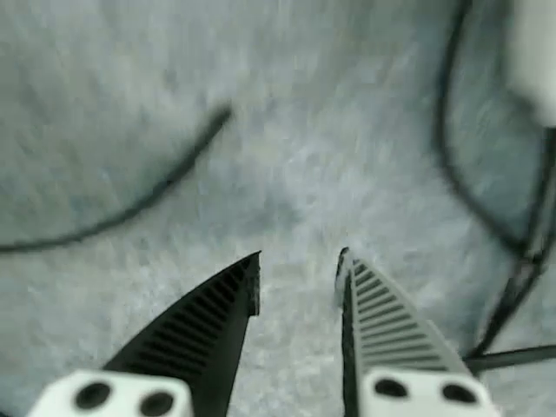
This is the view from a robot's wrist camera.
In this image, the depth of point x=441, y=307 is roughly 0.148 m.
The 3D distance between point x=111, y=40 and point x=267, y=274 comes to 0.094 m.
Of point x=246, y=76 and point x=18, y=295, the one nearer the lens is point x=246, y=76.
Depth-wise, of point x=267, y=274 and point x=111, y=40, the nearer is point x=111, y=40.
Point x=538, y=366 appears at a camera distance of 0.157 m.
Along the camera's viewing axis, point x=221, y=93 is 0.127 m out.
